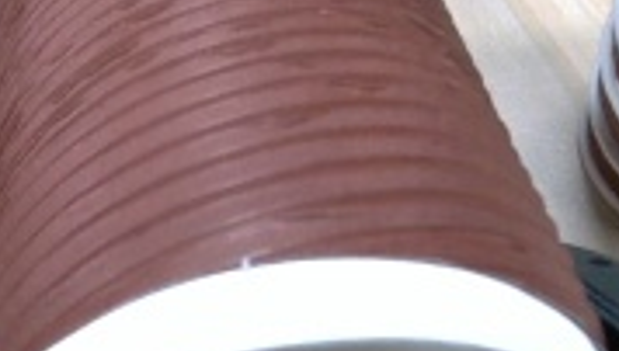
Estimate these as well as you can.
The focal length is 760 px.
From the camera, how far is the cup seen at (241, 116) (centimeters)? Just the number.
6.5
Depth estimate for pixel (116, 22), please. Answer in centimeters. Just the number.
7.6
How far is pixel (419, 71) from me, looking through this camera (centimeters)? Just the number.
7.6
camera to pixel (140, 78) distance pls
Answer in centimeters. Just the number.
7.0
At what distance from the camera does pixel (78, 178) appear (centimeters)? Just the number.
6.5
